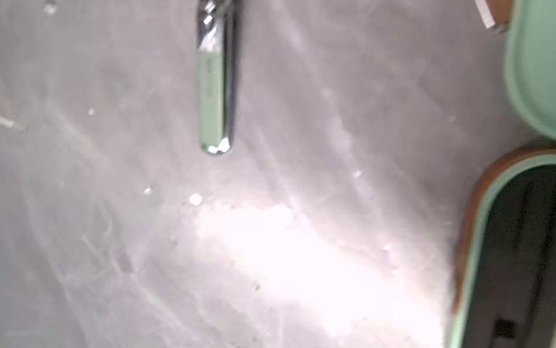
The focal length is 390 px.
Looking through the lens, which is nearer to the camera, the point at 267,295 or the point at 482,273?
the point at 482,273

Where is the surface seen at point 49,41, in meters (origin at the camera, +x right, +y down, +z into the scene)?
(-0.090, -0.050, 0.189)

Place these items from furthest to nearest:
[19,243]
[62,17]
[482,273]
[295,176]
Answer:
[19,243], [62,17], [295,176], [482,273]

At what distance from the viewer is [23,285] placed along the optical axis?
214mm

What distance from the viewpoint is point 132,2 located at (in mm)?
175

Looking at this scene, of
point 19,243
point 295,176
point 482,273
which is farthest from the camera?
point 19,243

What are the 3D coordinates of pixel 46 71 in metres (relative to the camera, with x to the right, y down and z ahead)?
(-0.093, -0.039, 0.192)

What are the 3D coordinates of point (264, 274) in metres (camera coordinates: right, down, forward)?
(-0.004, 0.041, 0.173)

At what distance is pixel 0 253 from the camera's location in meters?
0.215

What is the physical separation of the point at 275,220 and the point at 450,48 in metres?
0.093

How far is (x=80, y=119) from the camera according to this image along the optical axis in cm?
19.0

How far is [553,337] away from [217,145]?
0.487 ft

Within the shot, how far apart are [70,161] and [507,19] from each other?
0.187 meters

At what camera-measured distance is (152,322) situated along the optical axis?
194 mm

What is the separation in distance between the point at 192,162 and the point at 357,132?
0.231ft

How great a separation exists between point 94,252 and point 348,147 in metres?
0.125

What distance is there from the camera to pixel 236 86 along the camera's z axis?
0.542 feet

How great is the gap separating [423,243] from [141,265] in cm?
12.5

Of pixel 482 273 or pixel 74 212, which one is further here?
pixel 74 212

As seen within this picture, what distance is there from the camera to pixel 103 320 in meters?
0.202

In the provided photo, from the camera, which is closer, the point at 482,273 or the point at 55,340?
the point at 482,273

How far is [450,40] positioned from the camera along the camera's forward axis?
135 mm

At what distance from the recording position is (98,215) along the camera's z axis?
19.5 cm
